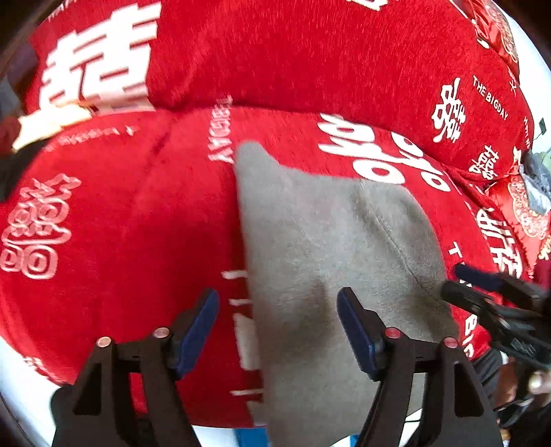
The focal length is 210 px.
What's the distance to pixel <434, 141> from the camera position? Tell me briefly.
Maybe 43.2 centimetres.
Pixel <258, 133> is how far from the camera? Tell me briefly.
Close to 32.8 centimetres.
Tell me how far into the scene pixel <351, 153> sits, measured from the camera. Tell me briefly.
About 34.6 centimetres from the camera.
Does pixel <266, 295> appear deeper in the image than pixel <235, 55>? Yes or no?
no
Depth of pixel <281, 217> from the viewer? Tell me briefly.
It's roughly 17.3 centimetres from the lens.
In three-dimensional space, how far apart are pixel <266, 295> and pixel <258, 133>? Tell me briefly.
Somewhere around 28.2 centimetres.
